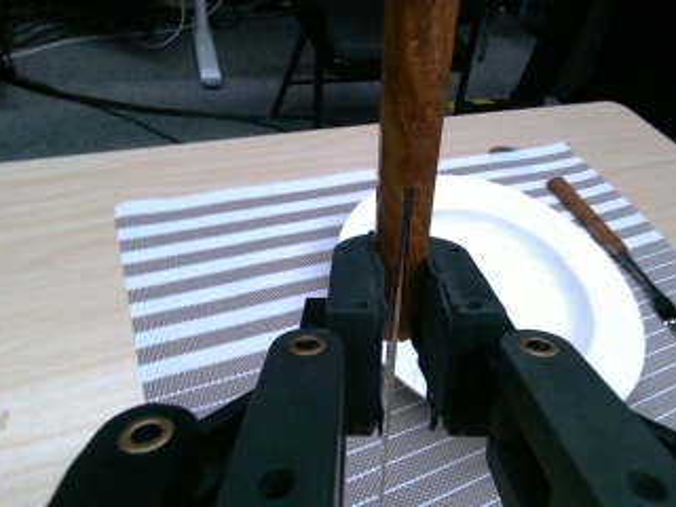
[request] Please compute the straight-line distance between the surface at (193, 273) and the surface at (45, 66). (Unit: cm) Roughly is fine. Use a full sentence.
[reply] As the crow flies, the surface at (193, 273) to the surface at (45, 66) is 169 cm.
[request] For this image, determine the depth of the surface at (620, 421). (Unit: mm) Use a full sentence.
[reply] From the lens, the surface at (620, 421) is about 54 mm away.
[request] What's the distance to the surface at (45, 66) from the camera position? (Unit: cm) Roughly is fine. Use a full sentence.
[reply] The surface at (45, 66) has a depth from the camera of 160 cm.
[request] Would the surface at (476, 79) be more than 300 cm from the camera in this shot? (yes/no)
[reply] No.
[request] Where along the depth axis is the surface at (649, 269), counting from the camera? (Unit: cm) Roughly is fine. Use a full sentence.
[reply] Seen from the camera, the surface at (649, 269) lies at a depth of 38 cm.
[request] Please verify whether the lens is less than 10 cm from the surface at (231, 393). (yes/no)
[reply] No.
